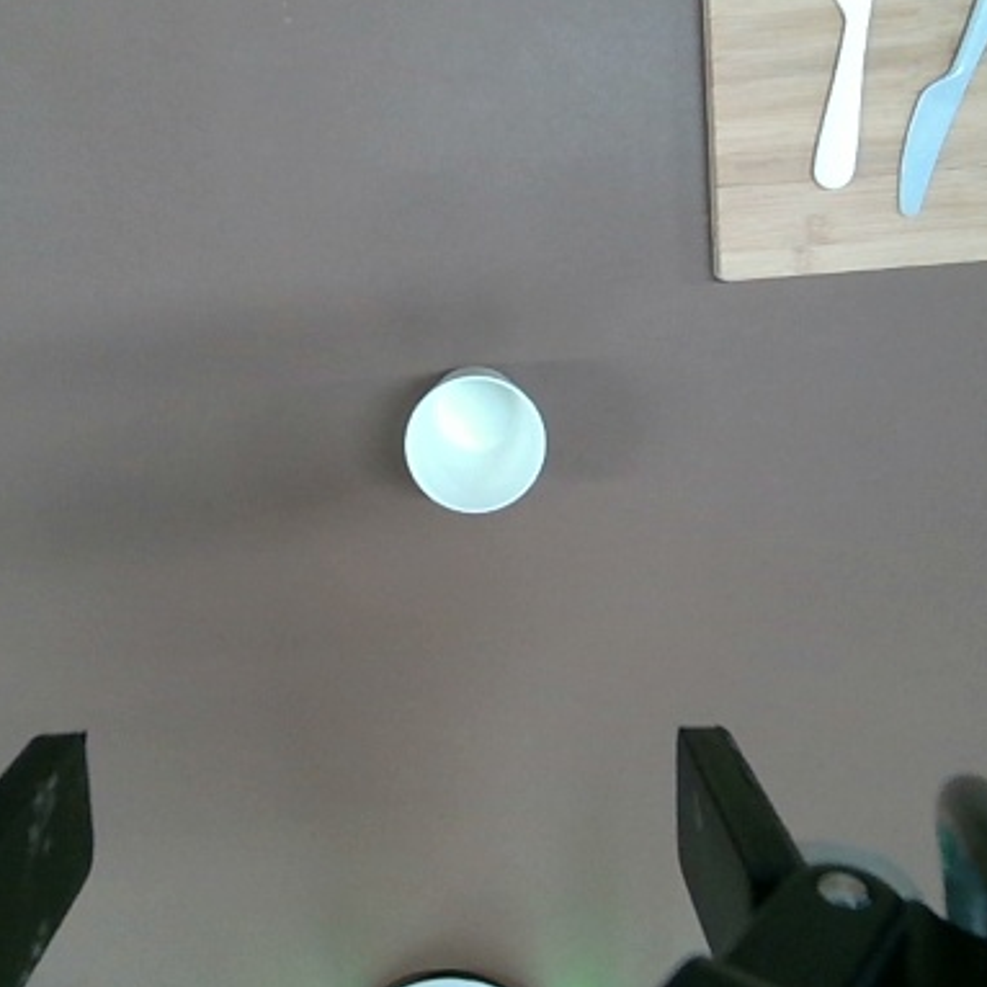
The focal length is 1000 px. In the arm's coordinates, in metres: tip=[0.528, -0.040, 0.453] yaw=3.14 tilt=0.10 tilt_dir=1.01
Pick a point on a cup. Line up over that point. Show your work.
Cup: at (475, 441)
Going straight down, the gripper lands at: (462, 333)
Gap right in the image ≈ 0.008 m
Gap up in the image ≈ -0.062 m
Image right, in the arm's axes = (cos(yaw), sin(yaw)) = (cos(3.14), sin(3.14)) = (-1.000, 0.002)
Image up, in the arm's axes = (-sin(yaw), cos(yaw)) = (-0.002, -1.000)
Move = gap right · image right + gap up · image up = 0.008 · (-1.000, 0.002) + (-0.062) · (-0.002, -1.000) = (-0.008, 0.062) m
Target = tip + move = (0.528, -0.040) + (-0.008, 0.062) = (0.520, 0.022) m
Length of the move = √((-0.008)² + 0.062²) = 0.063 m
Lined up before moving (within 0.02 m)? 0.063 ≥ 0.02, so no
